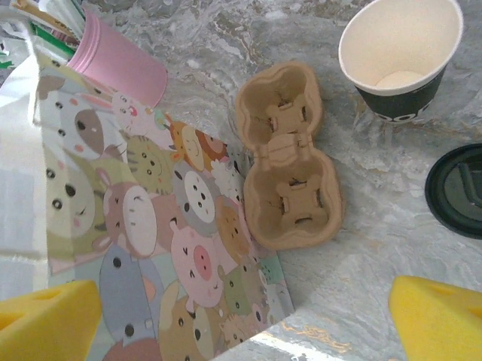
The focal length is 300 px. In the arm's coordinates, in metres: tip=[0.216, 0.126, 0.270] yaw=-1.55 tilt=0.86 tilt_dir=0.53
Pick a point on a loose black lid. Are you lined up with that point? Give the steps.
Loose black lid: pixel (456, 192)
Going straight down, the gripper lands at: (366, 271)
Offset right in the picture: about 0.089 m
Offset up in the picture: about 0.069 m
Picture right, in the arm's axes = (cos(yaw), sin(yaw)) = (cos(-1.55), sin(-1.55)) = (0.021, -1.000)
Picture up, in the arm's axes = (-sin(yaw), cos(yaw)) = (1.000, 0.021)
Move = offset right * picture right + offset up * picture up = 0.089 * (0.021, -1.000) + 0.069 * (1.000, 0.021) = (0.071, -0.088) m
Target = tip + move = (0.216, 0.126) + (0.071, -0.088) = (0.287, 0.038) m
Length of the move = sqrt(0.071^2 + (-0.088)^2) = 0.113 m
Lined up (within 0.02 m)? 0.113 >= 0.02, so no
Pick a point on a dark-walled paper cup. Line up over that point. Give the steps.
Dark-walled paper cup: pixel (400, 53)
Going straight down, the gripper lands at: (366, 271)
Offset right in the picture: about 0.067 m
Offset up in the picture: about 0.208 m
Picture right, in the arm's axes = (cos(yaw), sin(yaw)) = (cos(-1.55), sin(-1.55)) = (0.021, -1.000)
Picture up, in the arm's axes = (-sin(yaw), cos(yaw)) = (1.000, 0.021)
Move = offset right * picture right + offset up * picture up = 0.067 * (0.021, -1.000) + 0.208 * (1.000, 0.021) = (0.209, -0.063) m
Target = tip + move = (0.216, 0.126) + (0.209, -0.063) = (0.425, 0.063) m
Length of the move = sqrt(0.209^2 + (-0.063)^2) = 0.218 m
Lined up to begin with (within 0.02 m)? 0.218 >= 0.02, so no
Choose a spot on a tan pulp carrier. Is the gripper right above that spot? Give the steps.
Tan pulp carrier: pixel (289, 159)
Going straight down, the gripper lands at: (366, 271)
Offset right in the picture: about -0.056 m
Offset up in the picture: about 0.121 m
Picture right, in the arm's axes = (cos(yaw), sin(yaw)) = (cos(-1.55), sin(-1.55)) = (0.021, -1.000)
Picture up, in the arm's axes = (-sin(yaw), cos(yaw)) = (1.000, 0.021)
Move = offset right * picture right + offset up * picture up = -0.056 * (0.021, -1.000) + 0.121 * (1.000, 0.021) = (0.120, 0.059) m
Target = tip + move = (0.216, 0.126) + (0.120, 0.059) = (0.336, 0.185) m
Length of the move = sqrt(0.120^2 + 0.059^2) = 0.134 m
Lined up (within 0.02 m)? 0.134 >= 0.02, so no
